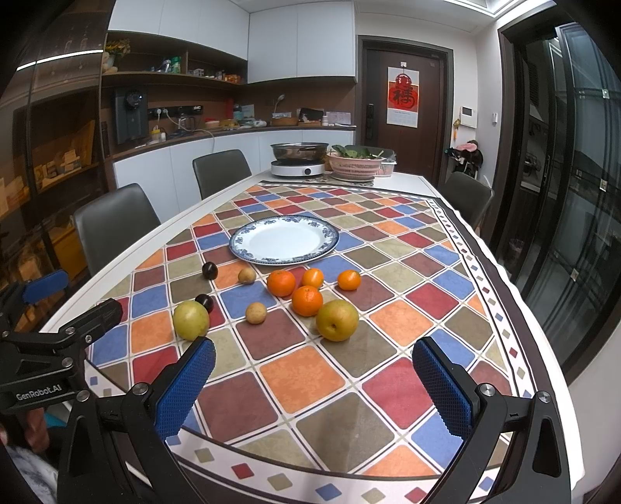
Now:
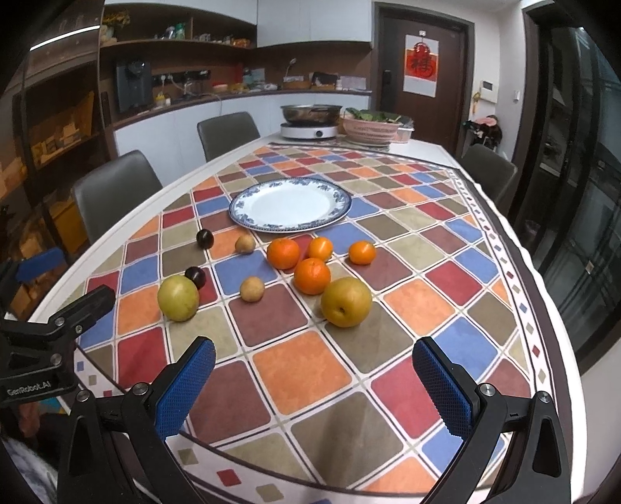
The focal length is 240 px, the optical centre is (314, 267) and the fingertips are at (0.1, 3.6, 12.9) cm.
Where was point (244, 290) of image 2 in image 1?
[249, 314]
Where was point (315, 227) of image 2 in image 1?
[307, 260]
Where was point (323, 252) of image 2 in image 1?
[315, 281]
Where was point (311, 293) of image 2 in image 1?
[307, 315]
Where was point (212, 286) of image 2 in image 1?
[220, 311]
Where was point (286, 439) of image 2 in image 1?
[292, 433]
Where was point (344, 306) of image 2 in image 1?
[335, 322]
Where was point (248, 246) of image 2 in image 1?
[250, 277]
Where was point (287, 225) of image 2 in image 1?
[283, 258]
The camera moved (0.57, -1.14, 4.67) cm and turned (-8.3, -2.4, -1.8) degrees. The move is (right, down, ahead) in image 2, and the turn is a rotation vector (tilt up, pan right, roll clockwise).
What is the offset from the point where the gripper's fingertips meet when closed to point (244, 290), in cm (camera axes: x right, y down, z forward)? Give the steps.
Same point in image 1: (249, 314)
Lens distortion: small
Without the rotation = (249, 314) rotated by (8.3, 2.4, 1.8) degrees = (260, 277)
Parallax in x = 260 − 244 = 16 px
Pixels from centre = 260 − 314 = -54 px
Depth = (focal length × move right − pixels from centre × move ahead) ÷ parallax = (240 × 0.57 − (-54) × 4.67) ÷ 16 = (136.8 − (-252.18)) ÷ 16 = 388.98 ÷ 16 = 24.3 cm
Right of the camera ≈ -7.3 cm
Down from the camera ≈ 2.4 cm
Offset = (right, down, depth) − fingertips = (-7.3, 2.4, 24.3) − (0.1, 3.6, 12.9) = (-7.4, -1.2, 11.4) cm
Would the fingertips close on that exact spot? no
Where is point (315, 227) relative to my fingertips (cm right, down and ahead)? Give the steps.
Same point in image 1: (307, 260)
Lens distortion: small
Without the rotation = (307, 260) rotated by (8.3, 2.4, 1.8) degrees = (318, 225)
Parallax in x = 318 − 315 = 3 px, too small to triangulate
Depth by eye ≈ 34.4 cm
Right of the camera = (x − centre x) × depth ÷ focal length = (315 − 314) × 34.4 ÷ 240 = 0.1 cm
Down from the camera = (y − centre y) × depth ÷ focal length = (227 − 267) × 34.4 ÷ 240 = -5.7 cm
Offset = (right, down, depth) − fingertips = (0.1, -5.7, 34.4) − (0.1, 3.6, 12.9) = (0.0, -9.3, 21.5) cm
Would the fingertips close on that exact spot? no
